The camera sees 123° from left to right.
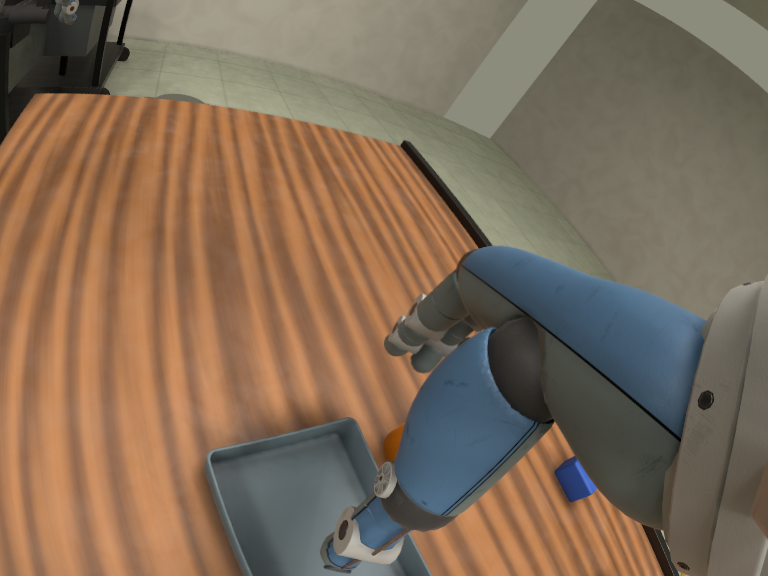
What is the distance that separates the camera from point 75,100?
0.485m

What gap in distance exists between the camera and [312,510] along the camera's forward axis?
313 millimetres

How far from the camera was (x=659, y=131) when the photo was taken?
13.444 feet

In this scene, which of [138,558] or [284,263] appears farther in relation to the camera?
[284,263]

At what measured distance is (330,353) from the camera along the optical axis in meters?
0.460

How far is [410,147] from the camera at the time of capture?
106.0 cm

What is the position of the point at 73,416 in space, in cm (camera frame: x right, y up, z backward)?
(-30.2, -12.5, -24.0)

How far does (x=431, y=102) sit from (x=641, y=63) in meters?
3.796

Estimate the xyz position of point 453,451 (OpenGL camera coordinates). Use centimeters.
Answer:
(2.4, -5.6, -11.3)

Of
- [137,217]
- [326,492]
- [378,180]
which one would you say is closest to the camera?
[326,492]

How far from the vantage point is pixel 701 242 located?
149.24 inches

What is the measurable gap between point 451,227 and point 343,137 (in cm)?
38.6

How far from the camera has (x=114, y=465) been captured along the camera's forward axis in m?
0.239

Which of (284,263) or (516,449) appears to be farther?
(284,263)

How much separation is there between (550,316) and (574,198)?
6.421 metres

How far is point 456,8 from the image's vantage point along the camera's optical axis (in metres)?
3.838

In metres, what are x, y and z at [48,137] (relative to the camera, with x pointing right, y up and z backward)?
(-0.599, 0.269, -0.400)

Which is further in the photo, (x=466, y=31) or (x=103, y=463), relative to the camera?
(x=466, y=31)

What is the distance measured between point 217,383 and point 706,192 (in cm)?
612.2

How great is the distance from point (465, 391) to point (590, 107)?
6.804 m

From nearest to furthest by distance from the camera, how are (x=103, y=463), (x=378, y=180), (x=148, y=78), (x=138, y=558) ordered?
(x=138, y=558) → (x=103, y=463) → (x=378, y=180) → (x=148, y=78)

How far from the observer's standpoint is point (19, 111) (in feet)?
3.584

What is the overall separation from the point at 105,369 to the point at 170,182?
338 mm
